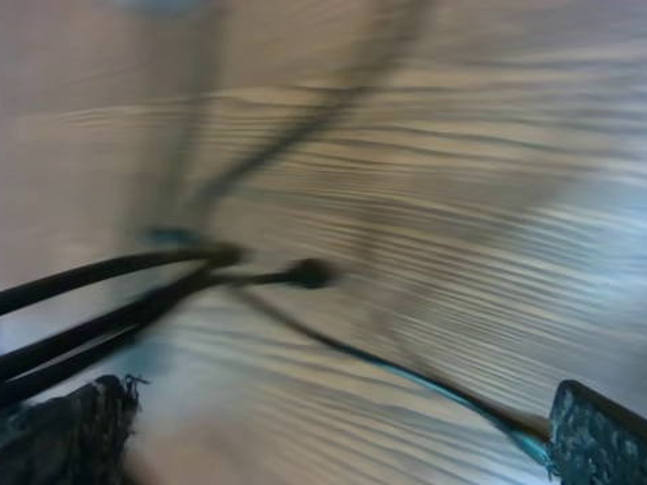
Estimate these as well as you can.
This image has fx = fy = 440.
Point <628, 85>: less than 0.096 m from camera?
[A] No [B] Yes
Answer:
[A] No
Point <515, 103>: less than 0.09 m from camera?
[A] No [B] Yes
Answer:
[A] No
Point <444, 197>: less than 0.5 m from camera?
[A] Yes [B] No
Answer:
[A] Yes
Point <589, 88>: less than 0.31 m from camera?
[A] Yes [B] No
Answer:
[A] Yes
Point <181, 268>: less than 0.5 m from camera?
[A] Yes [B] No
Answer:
[A] Yes
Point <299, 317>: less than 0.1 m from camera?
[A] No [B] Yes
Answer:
[A] No
